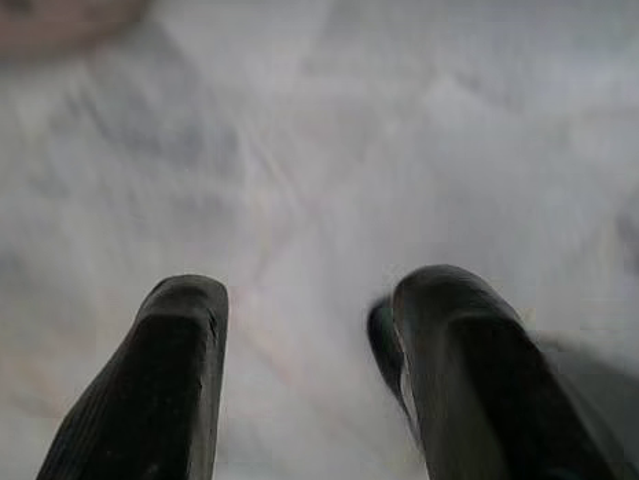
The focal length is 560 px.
How far does the point at [587, 248] lie from the point of view of this shot? A rough figure will do. The range from the camera to the point at [587, 248] is 25 inches.
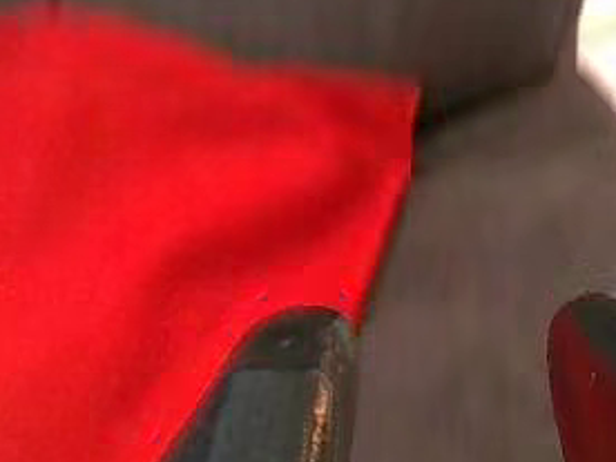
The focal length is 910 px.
How far does the point at [389, 45] lie from the point of view of this shot? A rough figure will do. The range from the camera to the point at [389, 45] is 21 inches.
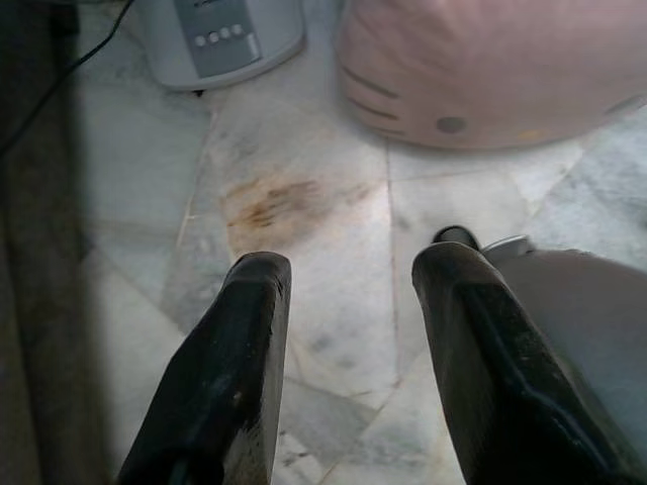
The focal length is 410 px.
How far does the point at [446, 46] lie from the point of view of this shot? A rough figure will do. The range from the camera to the point at [446, 46] is 14 inches.
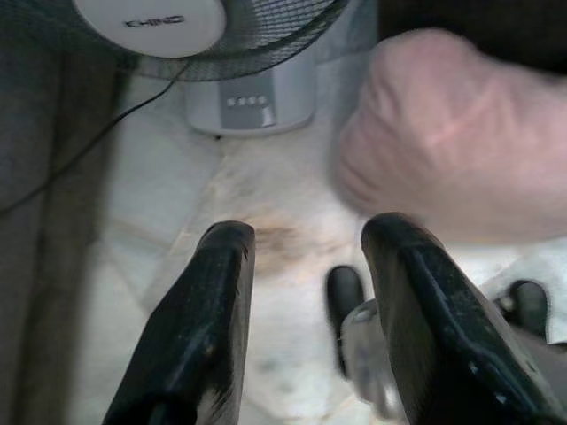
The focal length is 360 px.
How far does the pale floor located at [177, 196] lie from the point of view of this shot? A rough figure will do. The range from the camera to the pale floor located at [177, 196] is 27 inches.
